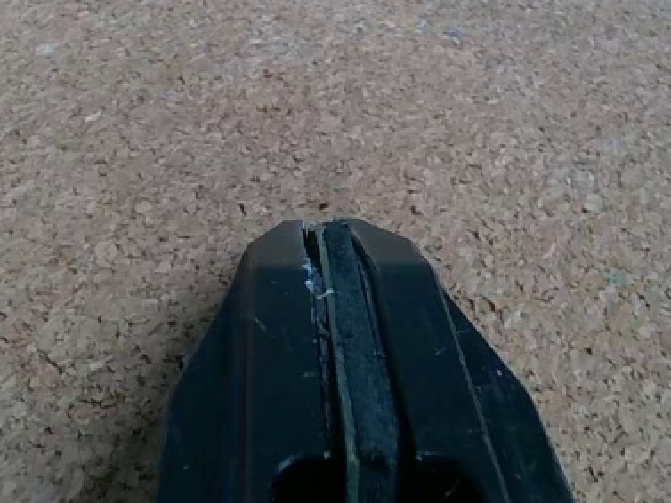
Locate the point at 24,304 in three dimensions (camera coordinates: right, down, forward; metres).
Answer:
(-0.046, 0.008, 0.100)

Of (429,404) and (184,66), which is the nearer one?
(429,404)

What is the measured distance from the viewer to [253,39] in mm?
145

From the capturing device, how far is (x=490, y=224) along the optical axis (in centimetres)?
12.1

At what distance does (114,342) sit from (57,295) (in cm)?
1.2

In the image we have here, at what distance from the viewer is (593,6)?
16.8 centimetres

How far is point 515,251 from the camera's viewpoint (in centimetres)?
11.9

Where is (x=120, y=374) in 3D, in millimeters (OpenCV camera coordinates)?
(-30, 17, 96)

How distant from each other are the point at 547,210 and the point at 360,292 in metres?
0.058

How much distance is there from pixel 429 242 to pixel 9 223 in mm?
68

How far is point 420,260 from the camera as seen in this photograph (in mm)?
86

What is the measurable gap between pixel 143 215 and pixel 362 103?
0.049 m

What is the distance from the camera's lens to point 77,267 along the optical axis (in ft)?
0.347

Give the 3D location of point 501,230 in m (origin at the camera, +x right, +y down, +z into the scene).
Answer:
(0.027, -0.004, 0.121)

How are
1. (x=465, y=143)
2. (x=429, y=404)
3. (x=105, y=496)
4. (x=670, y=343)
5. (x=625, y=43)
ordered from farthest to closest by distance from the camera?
(x=625, y=43) > (x=465, y=143) > (x=670, y=343) > (x=105, y=496) > (x=429, y=404)

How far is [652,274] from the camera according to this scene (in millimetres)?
119

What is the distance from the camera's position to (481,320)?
110 millimetres

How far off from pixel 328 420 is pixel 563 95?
0.345ft

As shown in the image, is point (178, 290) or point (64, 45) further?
point (64, 45)

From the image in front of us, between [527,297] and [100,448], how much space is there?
6.7cm

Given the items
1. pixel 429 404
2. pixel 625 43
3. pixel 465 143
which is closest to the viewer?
pixel 429 404

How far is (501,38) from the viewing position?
0.510 ft

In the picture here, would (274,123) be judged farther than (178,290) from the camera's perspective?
Yes
